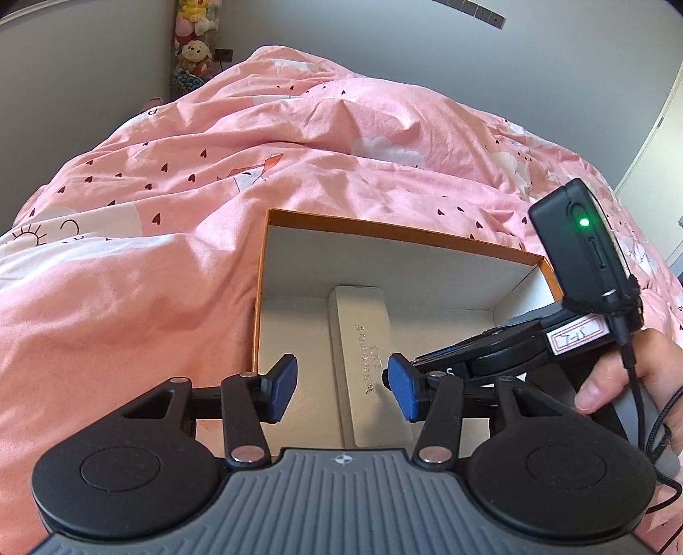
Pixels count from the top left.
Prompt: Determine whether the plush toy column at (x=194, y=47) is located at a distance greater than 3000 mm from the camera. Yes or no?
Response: no

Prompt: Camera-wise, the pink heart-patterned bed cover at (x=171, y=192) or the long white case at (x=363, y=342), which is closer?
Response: the long white case

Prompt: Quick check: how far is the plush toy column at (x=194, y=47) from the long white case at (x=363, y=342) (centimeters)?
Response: 193 cm

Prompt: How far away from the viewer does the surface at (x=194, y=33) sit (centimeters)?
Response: 123 cm

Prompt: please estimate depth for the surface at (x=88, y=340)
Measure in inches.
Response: 6 in

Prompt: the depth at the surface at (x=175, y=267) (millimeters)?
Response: 249 mm

